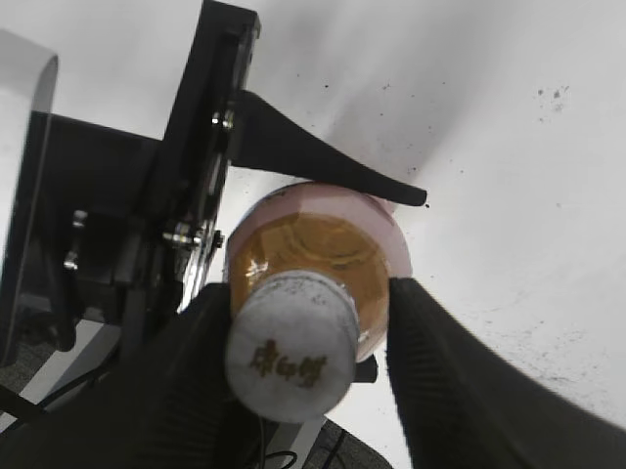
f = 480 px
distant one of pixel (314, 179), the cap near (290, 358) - pixel (314, 179)
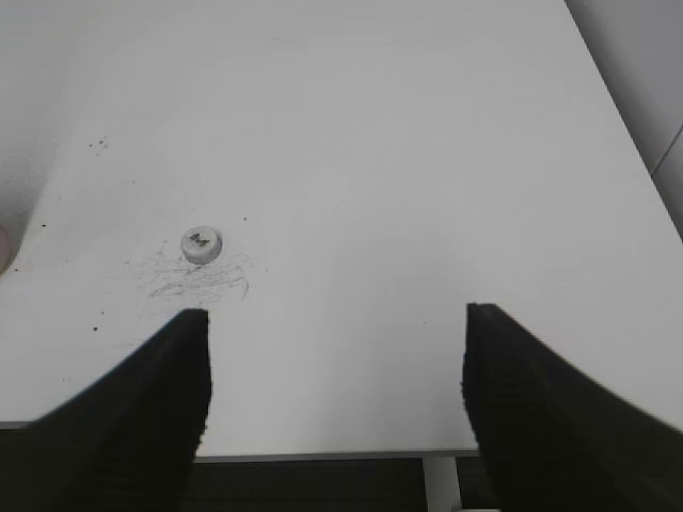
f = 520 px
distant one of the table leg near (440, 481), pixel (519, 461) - the table leg near (440, 481)
